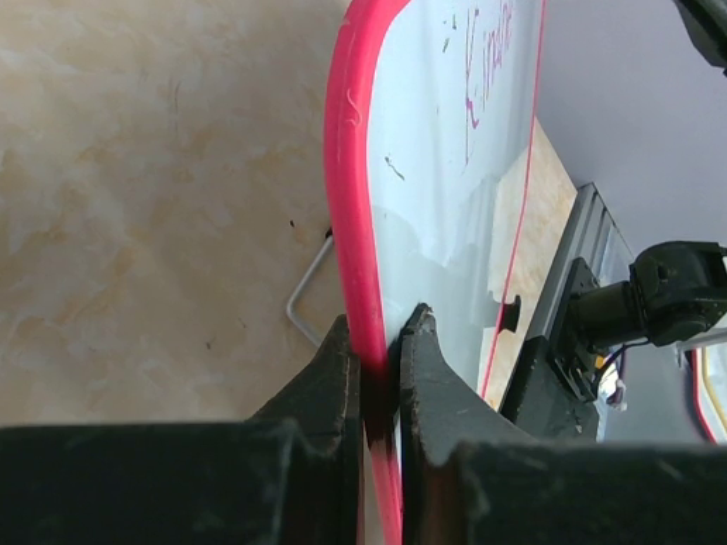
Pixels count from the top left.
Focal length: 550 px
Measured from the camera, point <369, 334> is 108 millimetres away.
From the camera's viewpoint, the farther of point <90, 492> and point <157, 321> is point <157, 321>.
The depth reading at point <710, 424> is 842 millimetres.
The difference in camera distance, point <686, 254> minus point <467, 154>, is 310 millimetres.
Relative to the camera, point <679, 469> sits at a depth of 35 millimetres.
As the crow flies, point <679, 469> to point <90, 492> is 38 millimetres.
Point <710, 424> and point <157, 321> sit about 894 millimetres from each other.
